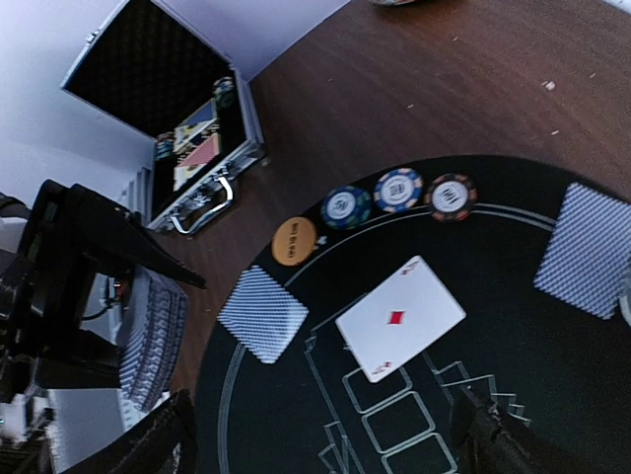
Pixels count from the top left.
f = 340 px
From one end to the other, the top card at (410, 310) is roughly 8.6 centimeters.
